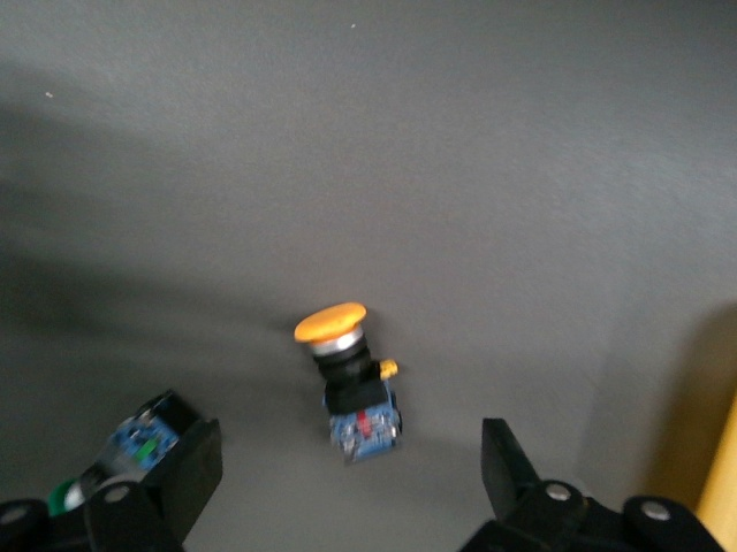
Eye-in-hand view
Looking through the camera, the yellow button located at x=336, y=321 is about 222 millimeters away.
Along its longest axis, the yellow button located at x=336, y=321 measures 39 millimeters.
